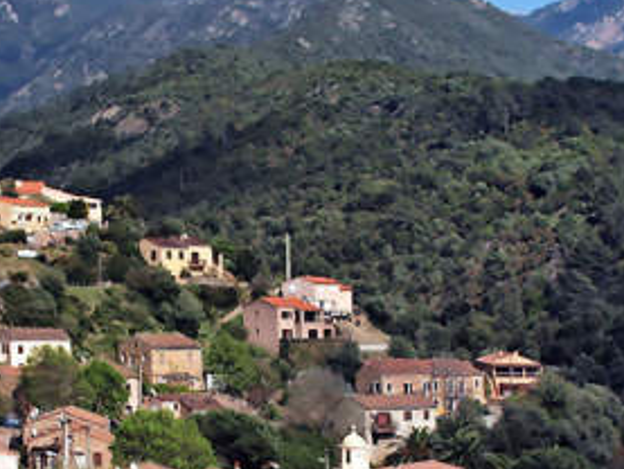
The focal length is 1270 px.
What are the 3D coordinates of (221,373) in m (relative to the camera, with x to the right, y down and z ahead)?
(-4.39, 6.76, 61.86)

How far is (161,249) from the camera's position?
76839mm

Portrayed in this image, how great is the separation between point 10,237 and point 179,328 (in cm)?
1026

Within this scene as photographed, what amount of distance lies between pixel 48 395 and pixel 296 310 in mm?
26859

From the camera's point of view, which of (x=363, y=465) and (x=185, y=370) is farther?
(x=185, y=370)

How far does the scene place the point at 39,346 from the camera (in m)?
53.2

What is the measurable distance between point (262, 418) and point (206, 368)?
5.36 m

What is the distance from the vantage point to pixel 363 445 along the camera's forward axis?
35.3 metres

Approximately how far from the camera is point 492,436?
197 feet

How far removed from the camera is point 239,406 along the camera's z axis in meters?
57.0

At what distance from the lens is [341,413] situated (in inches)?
2352

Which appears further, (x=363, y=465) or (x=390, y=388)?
(x=390, y=388)

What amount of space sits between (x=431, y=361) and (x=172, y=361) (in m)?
17.2

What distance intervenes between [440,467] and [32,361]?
18.2 metres

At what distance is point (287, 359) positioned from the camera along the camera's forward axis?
226ft

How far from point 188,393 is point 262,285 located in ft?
78.9

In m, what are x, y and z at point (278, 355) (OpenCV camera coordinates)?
(-1.85, 6.61, 69.83)

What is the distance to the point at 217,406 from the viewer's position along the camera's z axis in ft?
171

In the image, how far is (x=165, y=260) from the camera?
7655cm

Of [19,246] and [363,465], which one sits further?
[19,246]

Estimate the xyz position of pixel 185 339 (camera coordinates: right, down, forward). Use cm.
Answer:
(-604, 501, 6076)
